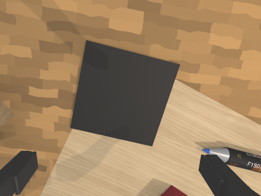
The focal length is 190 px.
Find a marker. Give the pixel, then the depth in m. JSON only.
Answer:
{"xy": [245, 160], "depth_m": 0.197}

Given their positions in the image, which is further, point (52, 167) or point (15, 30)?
point (52, 167)

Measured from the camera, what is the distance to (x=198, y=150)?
211 mm

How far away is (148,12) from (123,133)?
12.0 centimetres

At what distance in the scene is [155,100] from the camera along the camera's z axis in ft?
0.620

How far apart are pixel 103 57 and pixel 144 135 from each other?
92 mm

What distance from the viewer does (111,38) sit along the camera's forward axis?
17.4 cm

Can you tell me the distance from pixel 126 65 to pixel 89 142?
0.094 metres

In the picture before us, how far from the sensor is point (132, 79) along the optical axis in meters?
0.182

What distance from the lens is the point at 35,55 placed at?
0.174m

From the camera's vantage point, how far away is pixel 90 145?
0.666ft

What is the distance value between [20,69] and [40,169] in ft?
0.380

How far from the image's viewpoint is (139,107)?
0.190 meters

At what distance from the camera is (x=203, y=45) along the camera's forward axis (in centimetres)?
18.0

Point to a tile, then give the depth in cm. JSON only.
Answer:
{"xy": [122, 93], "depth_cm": 18.5}

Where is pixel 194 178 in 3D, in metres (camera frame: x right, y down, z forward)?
(0.075, 0.096, 0.222)

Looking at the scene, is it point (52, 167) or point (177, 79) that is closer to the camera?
point (177, 79)

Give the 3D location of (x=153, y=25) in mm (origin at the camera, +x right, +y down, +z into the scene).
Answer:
(21, -66, 173)
